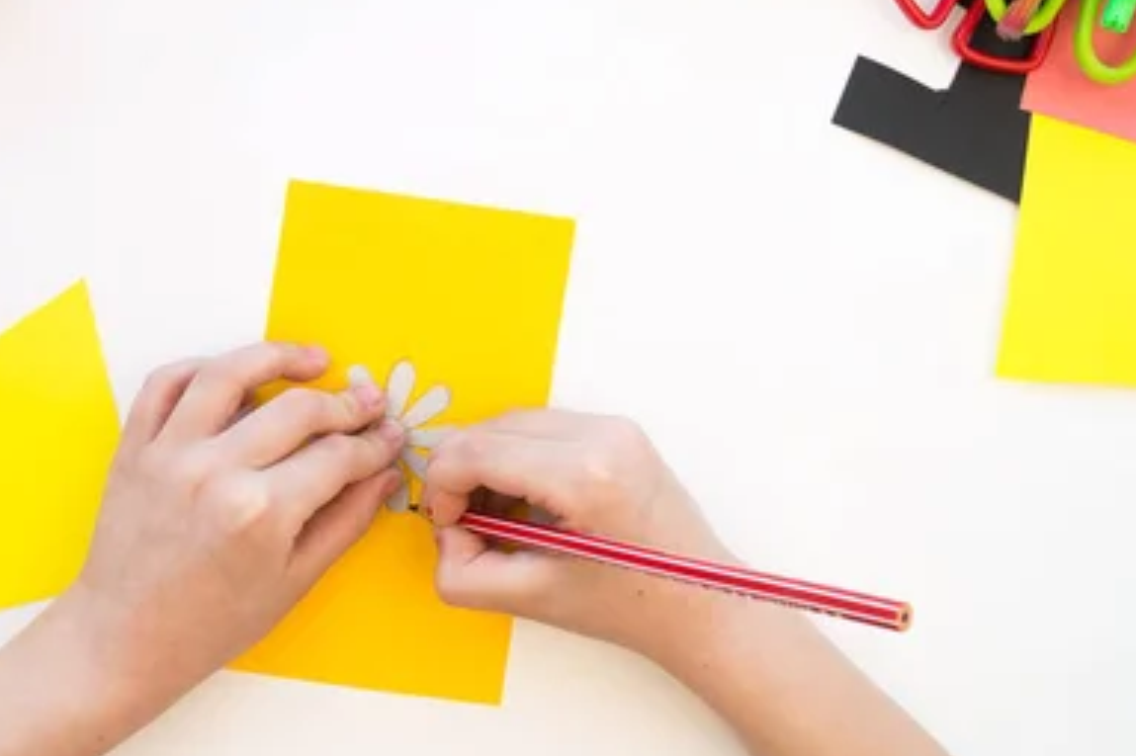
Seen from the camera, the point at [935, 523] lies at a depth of 70.0 cm.
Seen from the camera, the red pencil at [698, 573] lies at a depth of 59.1 cm.
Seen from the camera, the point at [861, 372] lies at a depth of 70.5 cm.
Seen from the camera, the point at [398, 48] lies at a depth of 71.1 cm.
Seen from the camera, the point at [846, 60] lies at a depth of 71.0 cm.
